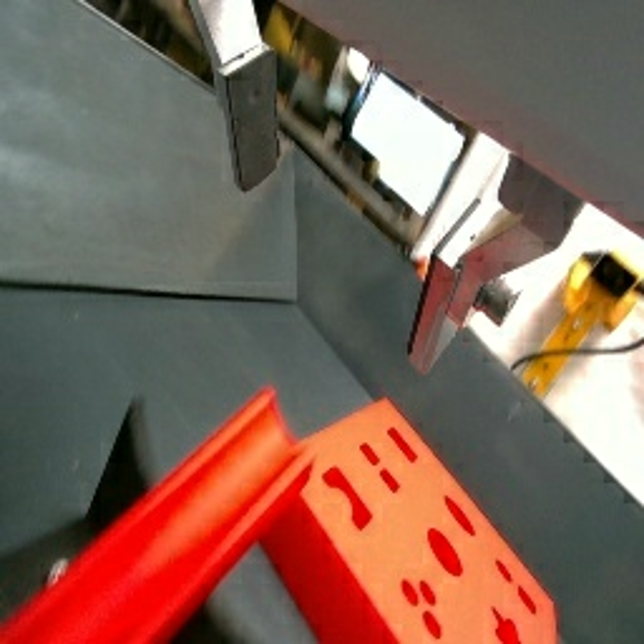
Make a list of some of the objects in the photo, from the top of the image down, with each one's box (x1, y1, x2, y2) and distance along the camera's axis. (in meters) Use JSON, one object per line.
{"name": "yellow tool", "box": [521, 252, 644, 397], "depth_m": 0.512}
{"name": "red perforated box", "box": [264, 400, 556, 644], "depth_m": 0.287}

